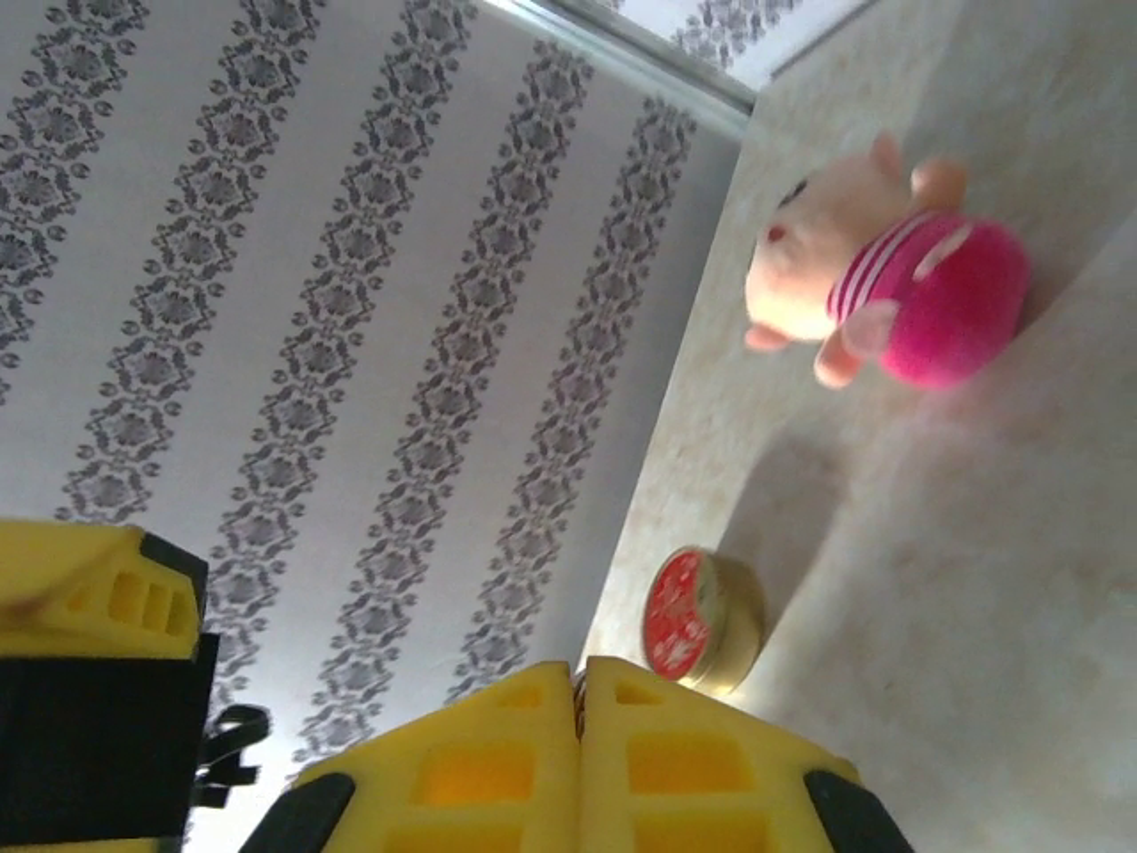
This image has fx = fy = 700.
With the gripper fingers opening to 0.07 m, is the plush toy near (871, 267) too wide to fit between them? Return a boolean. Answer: true
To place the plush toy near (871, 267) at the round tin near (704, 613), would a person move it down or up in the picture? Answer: down
